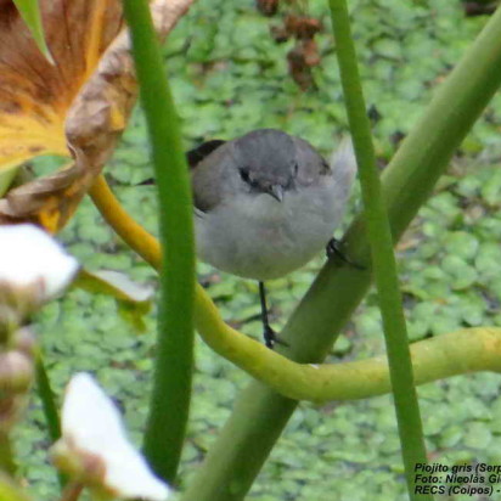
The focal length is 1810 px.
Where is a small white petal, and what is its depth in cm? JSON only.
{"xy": [107, 440], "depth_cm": 35.1}
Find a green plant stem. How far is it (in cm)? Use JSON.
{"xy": [49, 406], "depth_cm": 47.1}
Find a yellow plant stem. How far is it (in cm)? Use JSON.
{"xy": [356, 372], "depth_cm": 57.8}
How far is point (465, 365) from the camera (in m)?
0.585
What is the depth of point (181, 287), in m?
0.416
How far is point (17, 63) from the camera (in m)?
0.475
